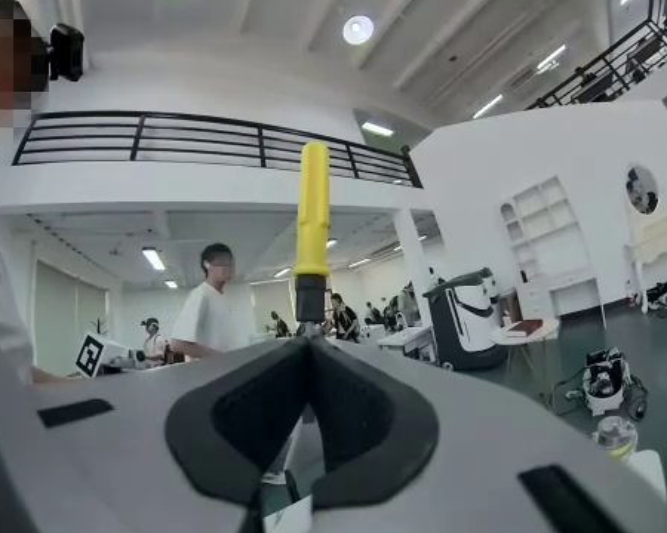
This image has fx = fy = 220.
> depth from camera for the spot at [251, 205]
2.16 meters
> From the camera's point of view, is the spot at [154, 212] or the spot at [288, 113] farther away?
the spot at [288, 113]
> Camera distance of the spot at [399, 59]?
3.95 meters
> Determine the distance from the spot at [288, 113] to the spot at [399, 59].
3.65 meters
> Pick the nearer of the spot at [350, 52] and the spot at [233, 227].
the spot at [233, 227]
